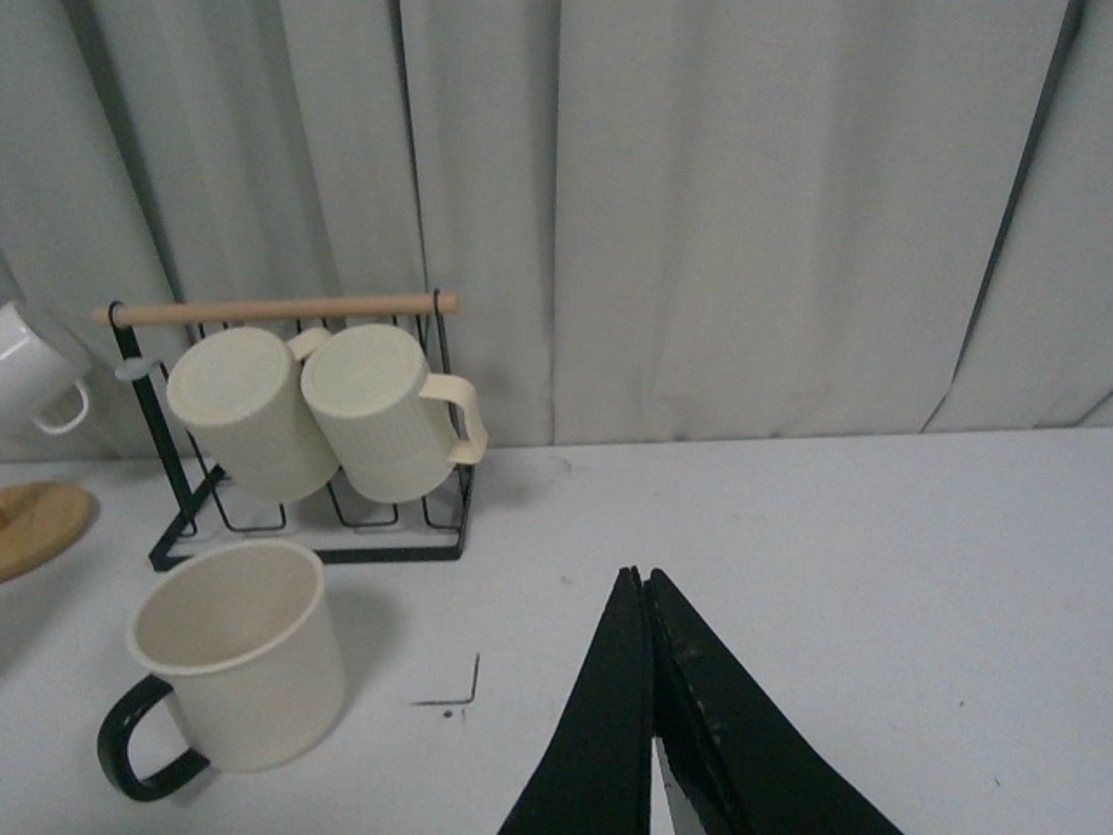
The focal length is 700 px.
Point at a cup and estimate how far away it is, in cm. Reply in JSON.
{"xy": [233, 635], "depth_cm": 40.2}
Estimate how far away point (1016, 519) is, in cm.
52.3
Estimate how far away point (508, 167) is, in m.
0.471
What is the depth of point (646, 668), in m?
0.077
